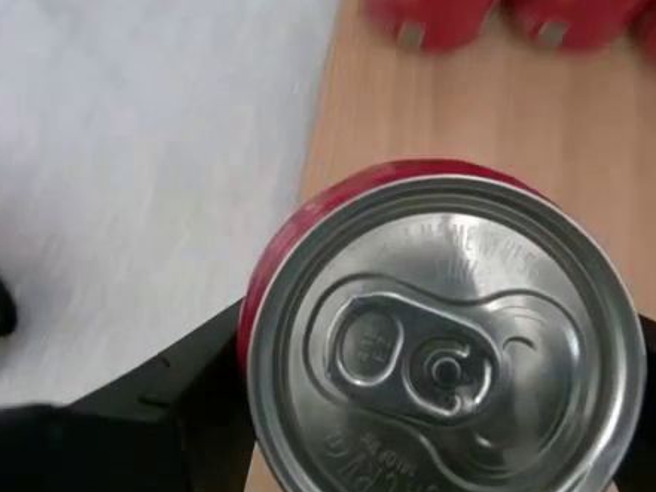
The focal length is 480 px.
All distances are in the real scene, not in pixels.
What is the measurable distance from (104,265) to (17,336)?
0.176 ft

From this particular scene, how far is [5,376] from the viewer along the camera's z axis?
0.251 metres

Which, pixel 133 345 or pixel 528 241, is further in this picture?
pixel 133 345

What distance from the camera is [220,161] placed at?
26.9 cm

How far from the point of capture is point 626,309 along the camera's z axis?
0.227 feet

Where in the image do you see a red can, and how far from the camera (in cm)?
(445, 375), 7.1 cm

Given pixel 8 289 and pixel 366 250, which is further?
pixel 8 289

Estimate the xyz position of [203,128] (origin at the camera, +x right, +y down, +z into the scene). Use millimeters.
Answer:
(-68, -65, 273)

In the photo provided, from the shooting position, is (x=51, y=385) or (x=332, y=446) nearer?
(x=332, y=446)

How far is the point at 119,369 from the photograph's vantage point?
250 mm

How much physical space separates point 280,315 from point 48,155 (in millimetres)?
251

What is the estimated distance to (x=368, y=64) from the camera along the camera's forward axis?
0.227 meters

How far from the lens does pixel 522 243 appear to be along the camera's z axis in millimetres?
72

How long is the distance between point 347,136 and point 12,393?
0.206 metres

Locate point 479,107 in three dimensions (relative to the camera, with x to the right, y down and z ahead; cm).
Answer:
(7.2, -6.6, 22.2)

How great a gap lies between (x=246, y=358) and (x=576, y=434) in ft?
0.168

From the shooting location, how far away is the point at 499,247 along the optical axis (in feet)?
0.236

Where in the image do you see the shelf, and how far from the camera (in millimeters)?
(521, 116), 221 millimeters

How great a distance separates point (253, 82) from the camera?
0.911 ft
